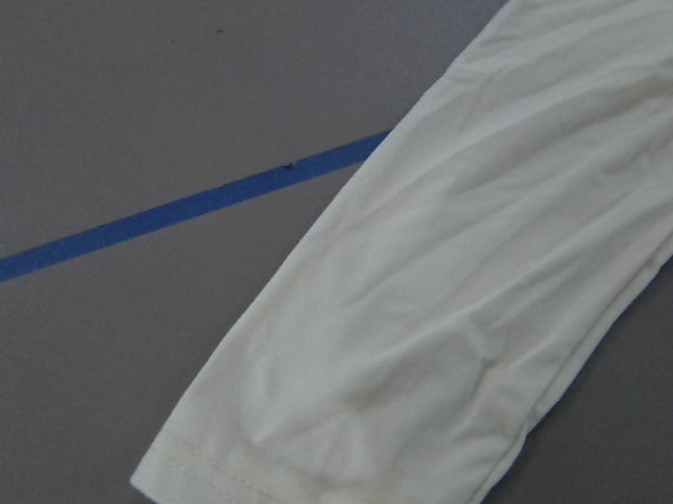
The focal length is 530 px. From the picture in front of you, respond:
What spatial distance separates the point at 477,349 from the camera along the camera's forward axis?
0.192 metres

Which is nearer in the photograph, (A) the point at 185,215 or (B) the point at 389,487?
(B) the point at 389,487

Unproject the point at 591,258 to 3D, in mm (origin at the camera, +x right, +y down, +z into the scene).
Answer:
(96, 2, 202)

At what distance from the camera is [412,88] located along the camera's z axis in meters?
0.233

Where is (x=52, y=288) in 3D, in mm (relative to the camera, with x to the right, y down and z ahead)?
(-111, 14, 206)

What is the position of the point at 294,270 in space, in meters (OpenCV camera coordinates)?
(-0.016, 0.007, 0.205)

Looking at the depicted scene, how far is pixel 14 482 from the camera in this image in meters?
0.184

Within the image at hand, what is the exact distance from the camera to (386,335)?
0.195 metres

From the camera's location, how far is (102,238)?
213mm

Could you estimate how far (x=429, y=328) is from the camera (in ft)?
0.640

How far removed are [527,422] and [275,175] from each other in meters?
0.133

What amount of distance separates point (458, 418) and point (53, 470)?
143mm

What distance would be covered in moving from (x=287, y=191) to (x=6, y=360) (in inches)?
4.90

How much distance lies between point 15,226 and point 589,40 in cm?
25.6

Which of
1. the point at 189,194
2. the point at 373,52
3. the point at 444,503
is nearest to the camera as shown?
the point at 444,503

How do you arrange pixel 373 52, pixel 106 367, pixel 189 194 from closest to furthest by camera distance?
pixel 106 367, pixel 189 194, pixel 373 52

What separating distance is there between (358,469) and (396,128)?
134 mm

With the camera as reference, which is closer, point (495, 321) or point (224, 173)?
point (495, 321)

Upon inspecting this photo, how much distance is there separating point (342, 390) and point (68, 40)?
20.2 cm

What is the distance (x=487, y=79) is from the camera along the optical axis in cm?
23.0

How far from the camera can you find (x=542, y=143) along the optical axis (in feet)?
0.719

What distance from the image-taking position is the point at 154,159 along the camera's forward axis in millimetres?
224

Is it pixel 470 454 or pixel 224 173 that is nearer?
pixel 470 454
